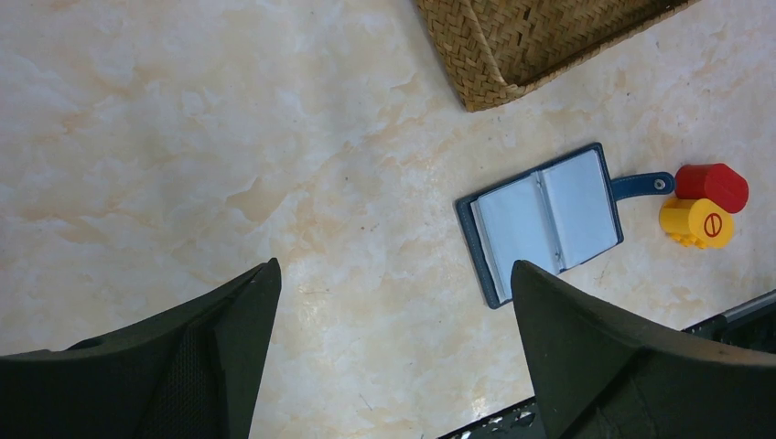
How much do the fingers need to go left or right to get in line with the woven tray at column 510, row 43, in cm? Right by 9.9 cm
Project the fingertip-to-woven tray at column 510, row 43 vector onto the approach axis: how long is it, in cm? ~25.2 cm
